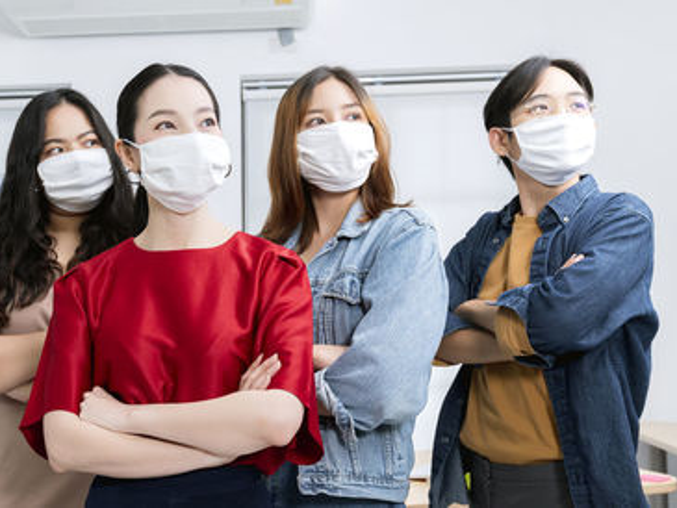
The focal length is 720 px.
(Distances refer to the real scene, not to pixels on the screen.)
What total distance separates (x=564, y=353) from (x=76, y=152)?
111 cm

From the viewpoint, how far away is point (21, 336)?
53.8 inches

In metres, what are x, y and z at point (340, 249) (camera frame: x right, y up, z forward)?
(0.00, 0.01, 1.49)

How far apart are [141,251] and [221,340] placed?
0.22 m

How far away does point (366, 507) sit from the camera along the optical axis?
1.31 metres

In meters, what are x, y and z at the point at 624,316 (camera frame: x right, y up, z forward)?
(0.58, -0.13, 1.51)

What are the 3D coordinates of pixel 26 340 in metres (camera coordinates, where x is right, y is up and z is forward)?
(-0.61, -0.17, 1.36)

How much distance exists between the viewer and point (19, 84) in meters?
3.87

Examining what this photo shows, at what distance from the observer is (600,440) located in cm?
148

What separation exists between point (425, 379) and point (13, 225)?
938 mm

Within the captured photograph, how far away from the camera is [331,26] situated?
12.8 ft

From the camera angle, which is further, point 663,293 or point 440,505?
point 663,293

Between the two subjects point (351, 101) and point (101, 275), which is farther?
point (351, 101)

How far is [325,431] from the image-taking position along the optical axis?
1.33m

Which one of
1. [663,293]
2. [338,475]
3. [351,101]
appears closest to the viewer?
[338,475]

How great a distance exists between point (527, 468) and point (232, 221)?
102 inches

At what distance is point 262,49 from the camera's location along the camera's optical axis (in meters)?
3.90

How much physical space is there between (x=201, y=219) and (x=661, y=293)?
3.28m

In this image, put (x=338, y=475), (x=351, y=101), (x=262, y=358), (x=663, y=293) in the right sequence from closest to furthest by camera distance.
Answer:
(x=262, y=358) → (x=338, y=475) → (x=351, y=101) → (x=663, y=293)

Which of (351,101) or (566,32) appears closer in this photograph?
(351,101)

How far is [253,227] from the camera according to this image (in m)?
3.96

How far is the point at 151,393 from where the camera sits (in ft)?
3.58

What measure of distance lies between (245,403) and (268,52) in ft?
10.4
